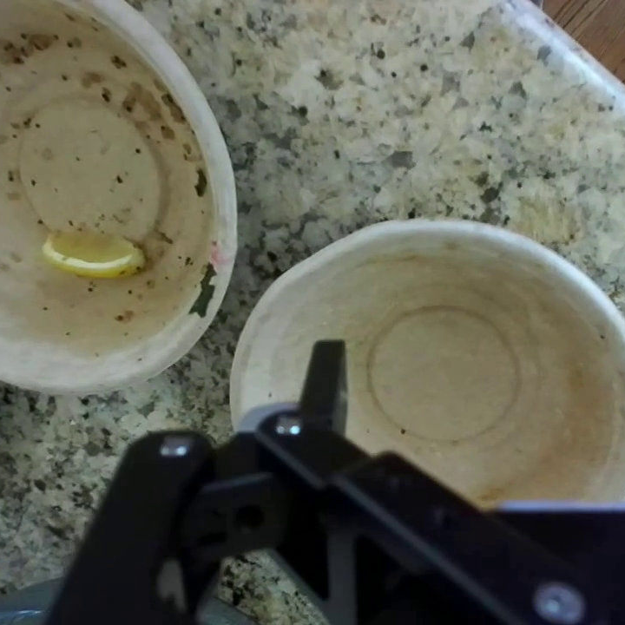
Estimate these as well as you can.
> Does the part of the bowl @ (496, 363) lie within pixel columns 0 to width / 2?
No
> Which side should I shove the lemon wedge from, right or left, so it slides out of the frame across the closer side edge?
Right
